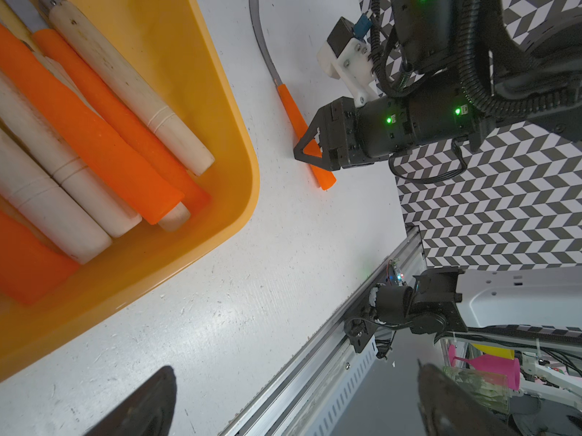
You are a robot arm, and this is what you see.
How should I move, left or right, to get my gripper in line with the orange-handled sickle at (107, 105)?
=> Left
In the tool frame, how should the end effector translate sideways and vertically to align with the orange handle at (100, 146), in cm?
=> Left by 10.9 cm; up by 6.3 cm
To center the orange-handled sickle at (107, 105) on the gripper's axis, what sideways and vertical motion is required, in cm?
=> Left by 12.1 cm; up by 8.3 cm
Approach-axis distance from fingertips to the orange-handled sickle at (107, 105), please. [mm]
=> 129 mm
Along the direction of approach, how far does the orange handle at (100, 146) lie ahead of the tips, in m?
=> 0.093 m
